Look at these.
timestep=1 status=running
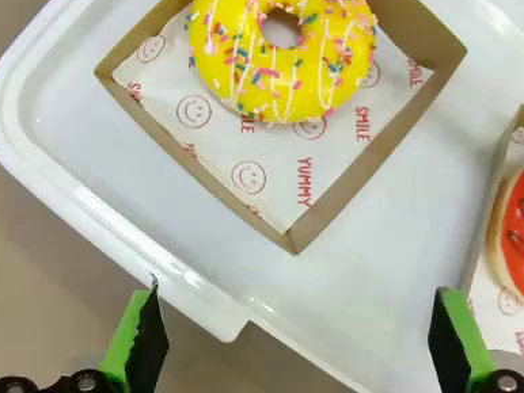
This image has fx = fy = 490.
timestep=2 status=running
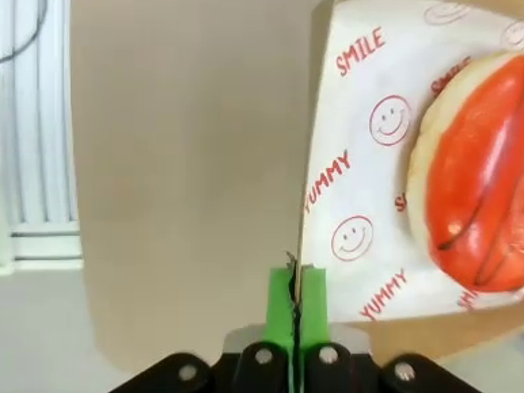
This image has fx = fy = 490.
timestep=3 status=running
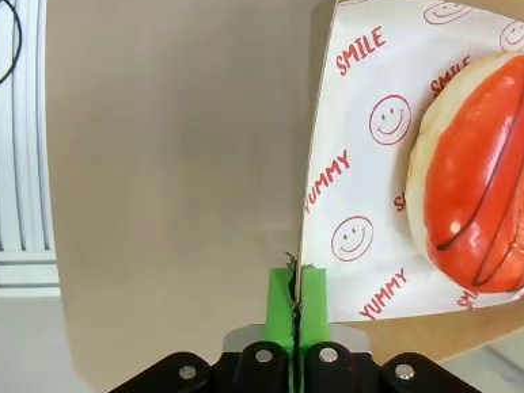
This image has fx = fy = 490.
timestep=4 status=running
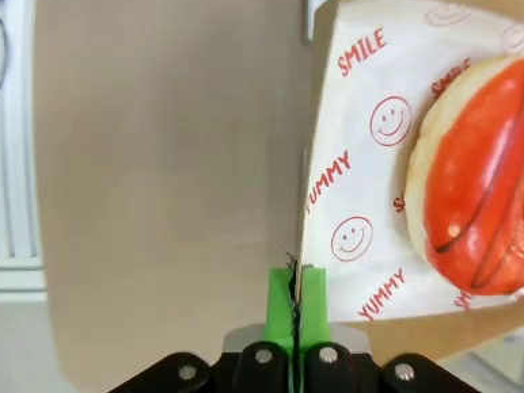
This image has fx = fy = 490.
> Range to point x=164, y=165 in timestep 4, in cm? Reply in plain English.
44.8 cm.
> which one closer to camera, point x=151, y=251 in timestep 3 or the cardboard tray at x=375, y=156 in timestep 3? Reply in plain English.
The cardboard tray at x=375, y=156 in timestep 3 is nearer the lens.
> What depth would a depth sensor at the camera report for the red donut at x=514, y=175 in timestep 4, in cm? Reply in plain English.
I'd say 14.9 cm.
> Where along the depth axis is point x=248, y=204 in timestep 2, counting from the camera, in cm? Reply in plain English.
Depth: 42.6 cm.
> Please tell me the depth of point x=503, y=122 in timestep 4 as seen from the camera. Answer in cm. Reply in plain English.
Estimated at 14.2 cm.
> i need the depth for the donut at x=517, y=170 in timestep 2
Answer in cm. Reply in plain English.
Somewhere near 14.8 cm.
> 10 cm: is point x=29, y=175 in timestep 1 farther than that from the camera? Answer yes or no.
Yes.
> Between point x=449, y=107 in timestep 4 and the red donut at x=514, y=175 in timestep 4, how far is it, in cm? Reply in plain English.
I'd say 3.2 cm.
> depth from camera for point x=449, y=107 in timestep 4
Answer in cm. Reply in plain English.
It's 15.1 cm away.
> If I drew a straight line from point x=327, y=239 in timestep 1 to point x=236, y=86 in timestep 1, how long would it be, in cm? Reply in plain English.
They're about 9.0 cm apart.
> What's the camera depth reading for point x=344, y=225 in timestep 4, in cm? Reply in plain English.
It's about 17.3 cm away.
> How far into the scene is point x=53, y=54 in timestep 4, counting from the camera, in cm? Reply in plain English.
Roughly 39.9 cm from the viewpoint.
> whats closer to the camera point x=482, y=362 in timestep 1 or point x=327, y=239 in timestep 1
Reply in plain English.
Point x=482, y=362 in timestep 1, I think.
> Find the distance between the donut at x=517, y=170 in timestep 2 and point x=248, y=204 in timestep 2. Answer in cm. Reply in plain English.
29.5 cm or so.
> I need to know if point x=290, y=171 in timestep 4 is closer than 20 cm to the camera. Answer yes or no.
No.
